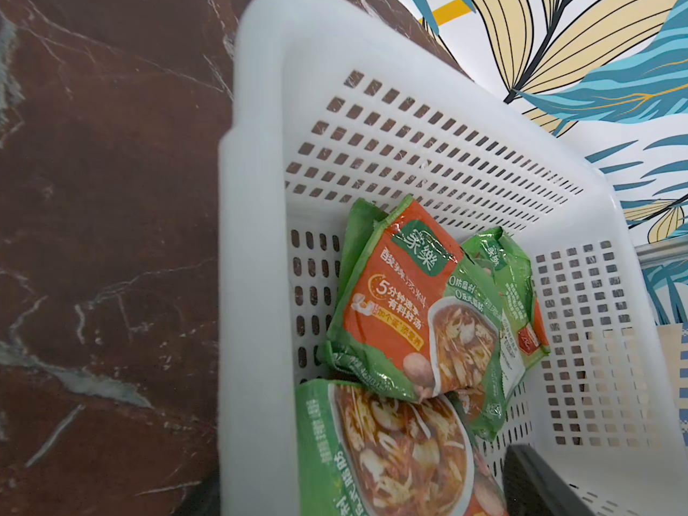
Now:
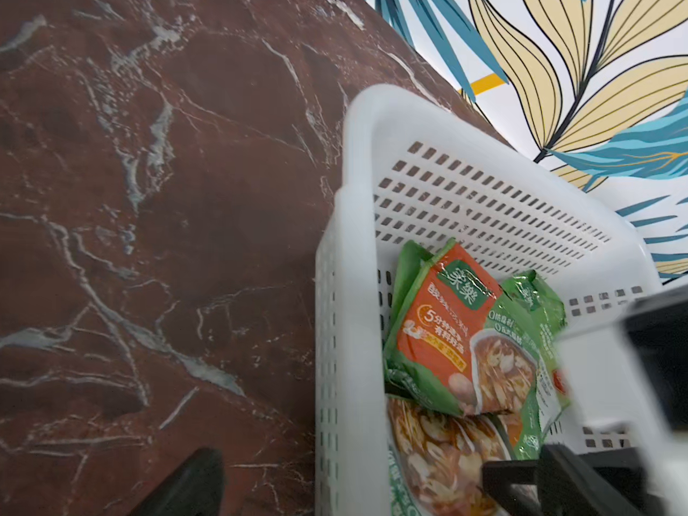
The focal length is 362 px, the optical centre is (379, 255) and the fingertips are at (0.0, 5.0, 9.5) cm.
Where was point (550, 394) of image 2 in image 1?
[514, 356]
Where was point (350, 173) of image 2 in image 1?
[244, 107]
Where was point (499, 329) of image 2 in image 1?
[460, 296]
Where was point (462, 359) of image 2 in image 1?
[419, 336]
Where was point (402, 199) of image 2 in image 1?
[344, 149]
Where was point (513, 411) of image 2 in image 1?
[473, 386]
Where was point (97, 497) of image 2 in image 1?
out of view
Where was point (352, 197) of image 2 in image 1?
[246, 139]
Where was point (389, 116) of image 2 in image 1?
[309, 31]
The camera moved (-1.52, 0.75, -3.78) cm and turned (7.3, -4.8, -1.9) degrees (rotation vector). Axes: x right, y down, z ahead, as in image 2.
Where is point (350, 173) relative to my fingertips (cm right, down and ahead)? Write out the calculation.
Same point in image 1: (244, 107)
Lens distortion: small
Without the rotation = (244, 107) rotated by (-7.3, 4.8, 1.9) degrees = (286, 158)
Parallax in x = 286 - 350 = -64 px
Pixels from centre = 286 - 379 = -93 px
Depth = (focal length * move right - pixels from centre * move ahead) / parallax = (362 * (-1.52) - (-93) * (-3.78)) / (-64) = (-550.24 - 351.54) / (-64) = -901.78 / (-64) = 14.1 cm
Right of the camera ~ -1.1 cm
Down from the camera ~ -3.0 cm
From the fingertips = (right, down, depth) - fingertips = (-1.1, -3.0, 14.1) - (0.0, 5.0, 9.5) = (-1.1, -8.0, 4.6) cm
Between the fingers? no
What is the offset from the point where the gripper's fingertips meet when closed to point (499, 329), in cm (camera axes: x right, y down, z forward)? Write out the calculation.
Same point in image 1: (460, 296)
Lens distortion: small, but non-square pixels can throw off triangulation
Depth ~ 27.2 cm
Right of the camera ~ 9.1 cm
Down from the camera ~ 5.2 cm
From the fingertips = (right, down, depth) - fingertips = (9.1, 5.2, 27.2) - (0.0, 5.0, 9.5) = (9.1, 0.2, 17.7) cm
Between the fingers? no
